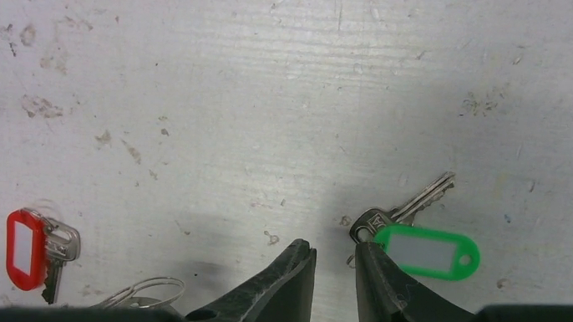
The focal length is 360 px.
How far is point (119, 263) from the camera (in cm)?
19.4
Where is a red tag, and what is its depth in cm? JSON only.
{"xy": [27, 259], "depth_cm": 19.9}
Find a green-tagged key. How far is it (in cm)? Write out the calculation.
Pixel: (438, 254)
Edge pixels: (423, 275), (430, 229)
Apparent span = √((430 - 423)² + (275 - 229)²) = 47 px
Real span ≈ 2.2 cm
Distance = focal length · real span / apparent span = 360 · 2.2 / 47 = 16.9 cm
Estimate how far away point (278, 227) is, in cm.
17.5
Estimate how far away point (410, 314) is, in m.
0.069
